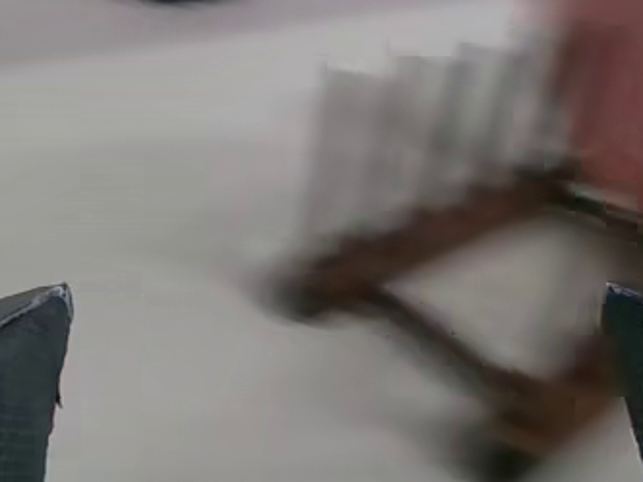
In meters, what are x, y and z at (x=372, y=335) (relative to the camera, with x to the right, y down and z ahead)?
(0.019, 0.036, 0.291)

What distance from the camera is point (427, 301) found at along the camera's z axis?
31.8cm

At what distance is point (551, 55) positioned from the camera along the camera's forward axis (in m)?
0.370

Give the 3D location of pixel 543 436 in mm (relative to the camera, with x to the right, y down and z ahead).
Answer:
(65, 58, 232)

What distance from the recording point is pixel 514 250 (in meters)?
0.368

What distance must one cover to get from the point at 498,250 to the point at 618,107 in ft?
0.271

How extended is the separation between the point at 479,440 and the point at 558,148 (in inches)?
7.74

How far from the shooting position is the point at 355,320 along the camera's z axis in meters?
0.297

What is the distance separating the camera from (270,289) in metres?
0.302

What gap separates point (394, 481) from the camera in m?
0.232

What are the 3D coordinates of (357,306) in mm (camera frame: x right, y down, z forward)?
(13, 26, 300)

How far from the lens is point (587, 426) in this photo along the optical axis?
247mm

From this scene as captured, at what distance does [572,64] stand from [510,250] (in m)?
0.090

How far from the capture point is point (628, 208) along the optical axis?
1.211ft

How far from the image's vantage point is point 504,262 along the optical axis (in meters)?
0.357
